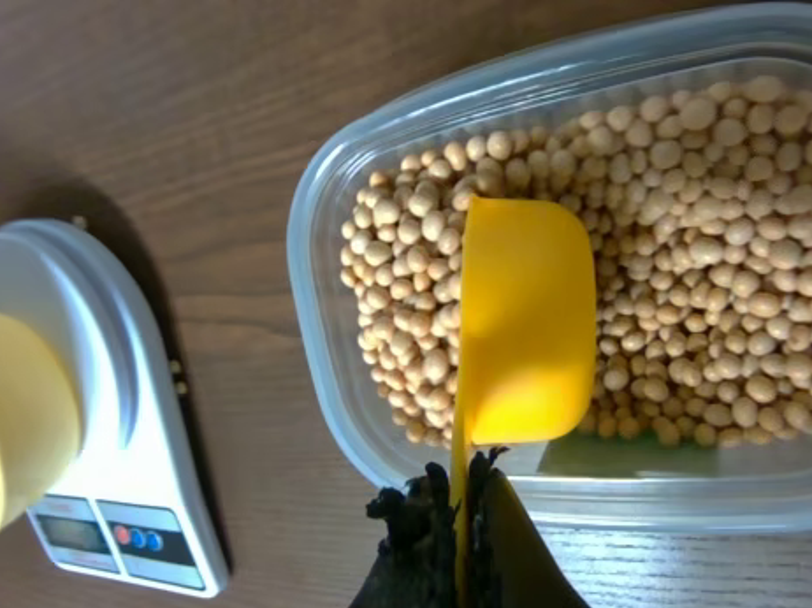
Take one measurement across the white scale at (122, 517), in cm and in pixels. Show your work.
Actual size ~ 21.9 cm
Edge pixels: (13, 224), (160, 587)
Apparent size = sqrt((160 - 13)**2 + (587 - 224)**2) = 392 px
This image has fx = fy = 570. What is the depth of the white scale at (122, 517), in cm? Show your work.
Distance from the camera = focal length * actual size / apparent size = 570 * 21.9 / 392 = 31.8 cm
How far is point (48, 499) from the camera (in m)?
0.355
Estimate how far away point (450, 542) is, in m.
0.074
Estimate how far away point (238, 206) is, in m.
0.269
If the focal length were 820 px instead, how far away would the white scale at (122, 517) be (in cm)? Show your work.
Distance from the camera = focal length * actual size / apparent size = 820 * 21.9 / 392 = 45.8 cm
